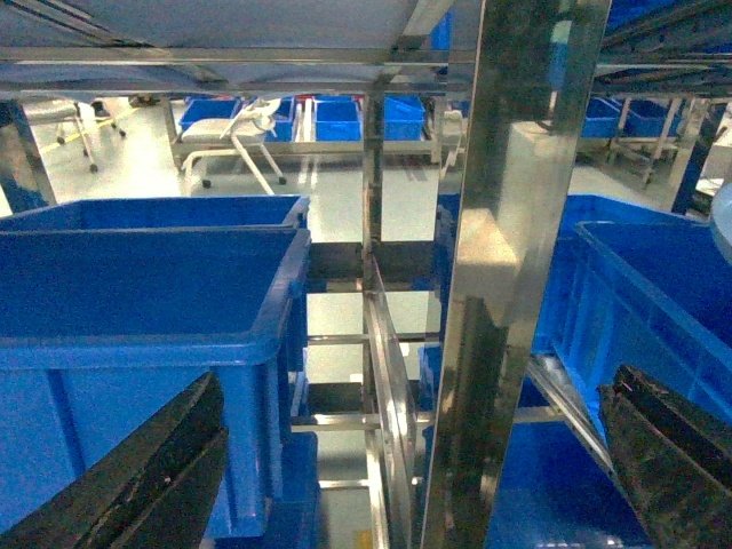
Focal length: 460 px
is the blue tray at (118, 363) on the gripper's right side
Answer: No.
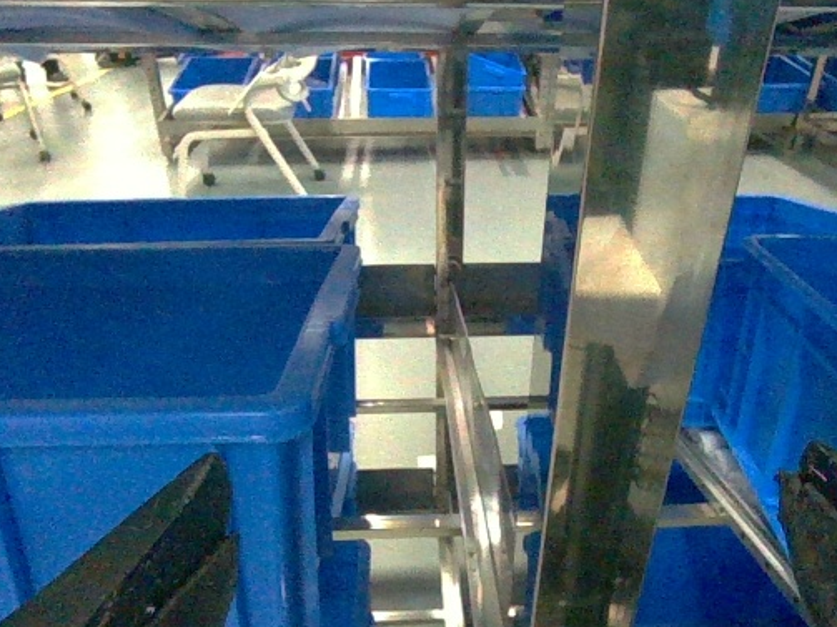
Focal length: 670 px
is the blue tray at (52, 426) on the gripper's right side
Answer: No.
